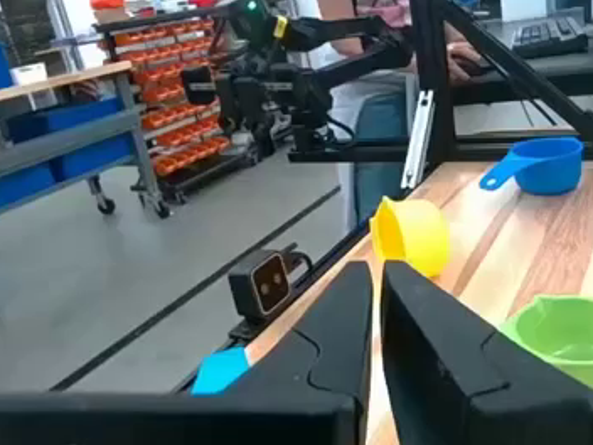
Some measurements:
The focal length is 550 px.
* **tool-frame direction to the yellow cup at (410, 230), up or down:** Down
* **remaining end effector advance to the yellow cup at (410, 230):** 33.4 cm
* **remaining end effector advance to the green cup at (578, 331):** 20.2 cm
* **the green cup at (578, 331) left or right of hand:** Right
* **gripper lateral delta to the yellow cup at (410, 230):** 6.4 cm to the right
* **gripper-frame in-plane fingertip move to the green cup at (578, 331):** 15.4 cm to the right / 15.3 cm down
